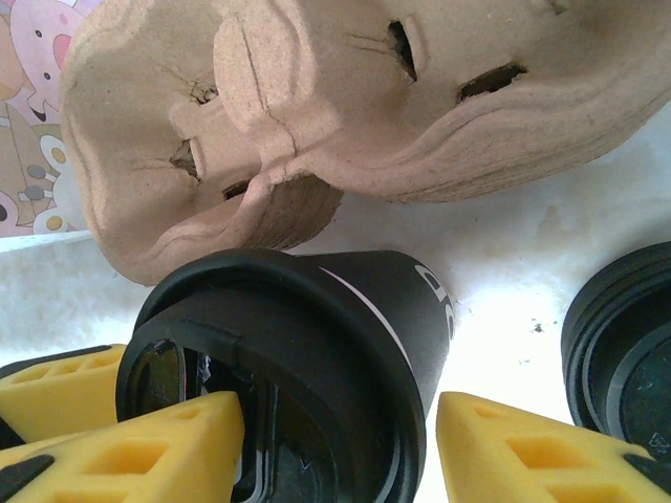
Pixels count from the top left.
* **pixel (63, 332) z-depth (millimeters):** 353
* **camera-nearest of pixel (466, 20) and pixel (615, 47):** pixel (615, 47)
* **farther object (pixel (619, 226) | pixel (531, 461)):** pixel (619, 226)
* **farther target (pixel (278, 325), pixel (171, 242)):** pixel (171, 242)
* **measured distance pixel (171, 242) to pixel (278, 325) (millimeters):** 78
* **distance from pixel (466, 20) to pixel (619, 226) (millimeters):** 99
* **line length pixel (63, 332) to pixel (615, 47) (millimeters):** 412
